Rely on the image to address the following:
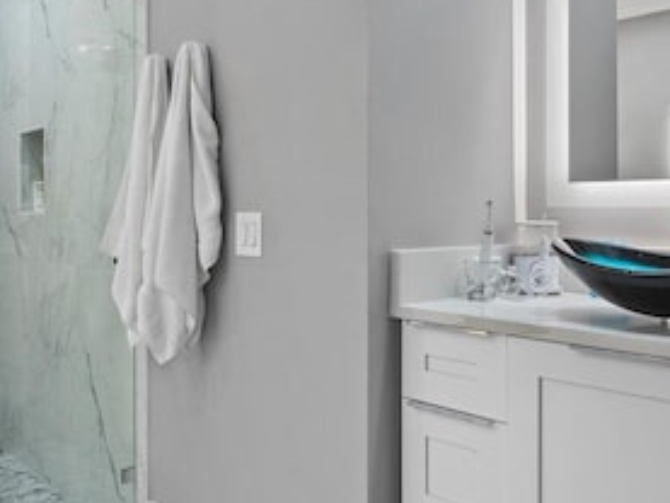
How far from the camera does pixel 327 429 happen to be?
6.10 ft

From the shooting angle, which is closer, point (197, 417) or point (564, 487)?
point (564, 487)

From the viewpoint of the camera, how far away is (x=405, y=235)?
1801mm

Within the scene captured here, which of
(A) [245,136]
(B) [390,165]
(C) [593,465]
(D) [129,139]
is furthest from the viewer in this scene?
(D) [129,139]

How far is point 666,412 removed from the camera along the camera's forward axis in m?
1.29

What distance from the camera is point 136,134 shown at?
232 centimetres

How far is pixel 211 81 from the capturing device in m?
2.20

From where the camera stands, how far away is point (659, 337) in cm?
130

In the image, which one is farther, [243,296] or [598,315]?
[243,296]

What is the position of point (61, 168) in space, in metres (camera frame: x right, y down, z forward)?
(-1.02, -0.32, 2.69)

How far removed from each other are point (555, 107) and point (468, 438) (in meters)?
1.03

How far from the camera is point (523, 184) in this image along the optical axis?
7.08 feet

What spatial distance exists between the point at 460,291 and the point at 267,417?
0.65 m

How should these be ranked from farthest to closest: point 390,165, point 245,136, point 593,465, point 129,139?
1. point 129,139
2. point 245,136
3. point 390,165
4. point 593,465

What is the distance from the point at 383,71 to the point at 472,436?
869mm

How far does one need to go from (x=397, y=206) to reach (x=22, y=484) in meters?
1.97

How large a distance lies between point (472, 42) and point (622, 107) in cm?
47

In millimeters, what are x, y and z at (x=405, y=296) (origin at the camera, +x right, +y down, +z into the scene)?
(170, 105, 1751)

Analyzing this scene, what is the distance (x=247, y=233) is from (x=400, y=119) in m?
0.59

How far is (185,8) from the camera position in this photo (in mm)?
2309

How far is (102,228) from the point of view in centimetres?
264

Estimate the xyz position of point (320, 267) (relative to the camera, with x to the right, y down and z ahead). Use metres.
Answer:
(-0.04, 0.04, 1.86)

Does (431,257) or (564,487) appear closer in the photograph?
(564,487)
